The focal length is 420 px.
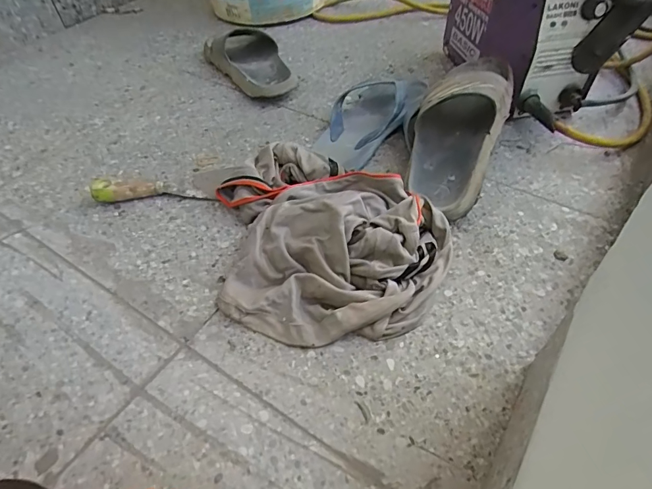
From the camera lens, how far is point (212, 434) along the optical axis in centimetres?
36.2

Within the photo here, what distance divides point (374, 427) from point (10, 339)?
1.239 feet

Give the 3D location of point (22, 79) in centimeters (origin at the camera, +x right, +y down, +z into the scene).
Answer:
(-59.0, -32.0, 81.7)

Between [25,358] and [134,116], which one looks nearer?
[25,358]

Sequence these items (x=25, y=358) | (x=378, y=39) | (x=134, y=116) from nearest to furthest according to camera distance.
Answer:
(x=25, y=358) < (x=134, y=116) < (x=378, y=39)

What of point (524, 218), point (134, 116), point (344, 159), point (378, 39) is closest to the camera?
point (524, 218)

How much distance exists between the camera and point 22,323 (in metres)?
0.444

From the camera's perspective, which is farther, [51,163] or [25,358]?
[51,163]

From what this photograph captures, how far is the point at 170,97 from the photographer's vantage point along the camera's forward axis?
0.746m

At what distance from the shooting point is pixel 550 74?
0.613 m

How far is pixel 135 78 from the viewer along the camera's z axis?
0.786 metres

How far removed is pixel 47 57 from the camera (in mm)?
881

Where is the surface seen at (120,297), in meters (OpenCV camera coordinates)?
(-0.225, 0.058, 0.462)

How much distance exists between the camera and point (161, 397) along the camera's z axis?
1.269 feet

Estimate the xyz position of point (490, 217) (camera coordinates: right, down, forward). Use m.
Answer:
(0.204, -0.033, 0.523)

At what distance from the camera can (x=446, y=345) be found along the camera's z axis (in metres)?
0.412

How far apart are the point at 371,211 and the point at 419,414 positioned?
0.699 ft

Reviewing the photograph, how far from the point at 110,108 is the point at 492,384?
0.723 m

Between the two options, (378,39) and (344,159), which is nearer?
(344,159)

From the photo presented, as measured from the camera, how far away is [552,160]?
1.952 ft

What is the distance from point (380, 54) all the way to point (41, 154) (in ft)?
2.023

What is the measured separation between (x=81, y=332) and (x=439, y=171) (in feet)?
1.484

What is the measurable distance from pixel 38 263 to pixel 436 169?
0.501 meters
